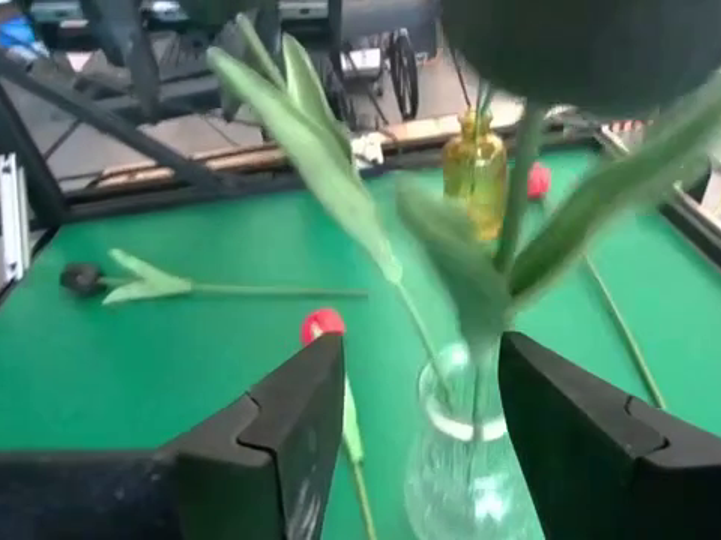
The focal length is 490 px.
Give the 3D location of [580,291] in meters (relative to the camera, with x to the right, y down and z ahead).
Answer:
(0.198, 0.020, 0.429)

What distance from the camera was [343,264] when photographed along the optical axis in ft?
1.666

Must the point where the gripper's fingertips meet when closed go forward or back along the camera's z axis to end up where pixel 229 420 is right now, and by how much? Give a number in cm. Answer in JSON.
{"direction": "back", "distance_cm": 4.2}

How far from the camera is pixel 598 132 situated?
63.0 cm

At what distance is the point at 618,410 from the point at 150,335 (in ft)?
1.507

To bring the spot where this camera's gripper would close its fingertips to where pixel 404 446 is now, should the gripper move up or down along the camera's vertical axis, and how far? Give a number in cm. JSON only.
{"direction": "down", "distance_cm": 10.3}

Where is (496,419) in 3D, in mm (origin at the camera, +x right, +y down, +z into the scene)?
(54, 60, 191)

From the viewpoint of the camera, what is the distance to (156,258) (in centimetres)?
56.6

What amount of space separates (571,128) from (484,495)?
0.573m

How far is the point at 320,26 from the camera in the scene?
1.049 feet

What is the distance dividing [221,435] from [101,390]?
0.415m

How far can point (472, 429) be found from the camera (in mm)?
191

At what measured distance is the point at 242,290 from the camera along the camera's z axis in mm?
498

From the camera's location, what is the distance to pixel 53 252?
60.7 centimetres

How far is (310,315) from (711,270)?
363 mm

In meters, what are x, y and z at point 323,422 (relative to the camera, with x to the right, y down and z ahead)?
(-0.006, 0.026, 0.081)

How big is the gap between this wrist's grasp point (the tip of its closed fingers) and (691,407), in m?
0.314

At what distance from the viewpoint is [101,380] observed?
42.5 cm

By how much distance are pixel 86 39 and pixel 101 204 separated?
0.410 m

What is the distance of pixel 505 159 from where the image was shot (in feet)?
1.541

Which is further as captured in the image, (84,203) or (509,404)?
(84,203)

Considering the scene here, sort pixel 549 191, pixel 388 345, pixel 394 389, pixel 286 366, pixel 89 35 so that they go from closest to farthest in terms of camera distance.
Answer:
pixel 286 366 → pixel 89 35 → pixel 394 389 → pixel 388 345 → pixel 549 191

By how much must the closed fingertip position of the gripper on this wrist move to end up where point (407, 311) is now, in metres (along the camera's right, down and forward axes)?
(0.028, 0.017, 0.320)

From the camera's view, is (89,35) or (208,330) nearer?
(89,35)

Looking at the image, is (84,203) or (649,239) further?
(84,203)

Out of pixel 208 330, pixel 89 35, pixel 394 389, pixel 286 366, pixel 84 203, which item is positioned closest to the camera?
pixel 286 366

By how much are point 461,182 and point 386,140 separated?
0.240m
